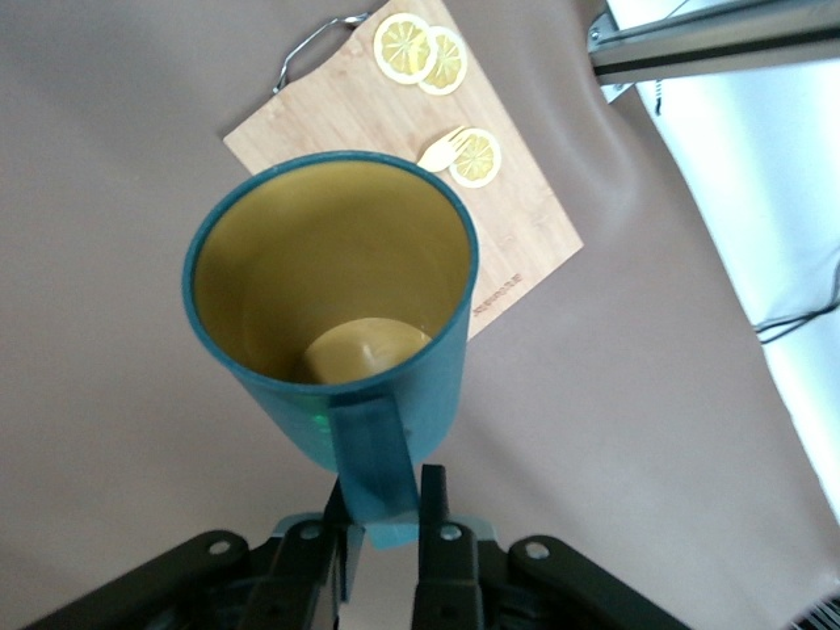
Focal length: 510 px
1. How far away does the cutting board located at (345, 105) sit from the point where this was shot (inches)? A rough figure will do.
19 inches
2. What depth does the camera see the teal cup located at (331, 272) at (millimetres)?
198 millimetres
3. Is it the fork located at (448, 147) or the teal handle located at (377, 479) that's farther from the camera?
The fork
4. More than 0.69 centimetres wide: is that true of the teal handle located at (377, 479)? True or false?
True
